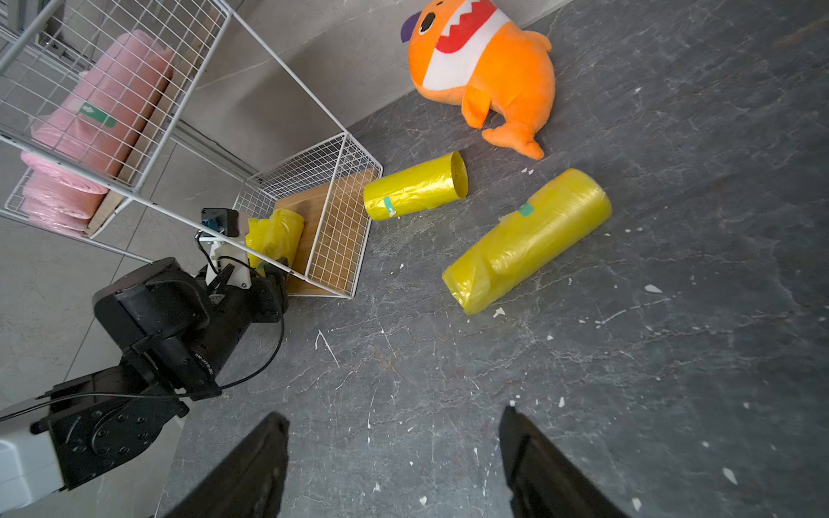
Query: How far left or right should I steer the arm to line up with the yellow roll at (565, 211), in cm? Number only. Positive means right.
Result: 12.5
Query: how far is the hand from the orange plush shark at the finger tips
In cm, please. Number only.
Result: 33.6
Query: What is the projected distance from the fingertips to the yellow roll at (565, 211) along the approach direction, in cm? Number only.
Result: 15.2
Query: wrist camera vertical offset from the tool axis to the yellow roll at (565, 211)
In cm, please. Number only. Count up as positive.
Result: 2.0
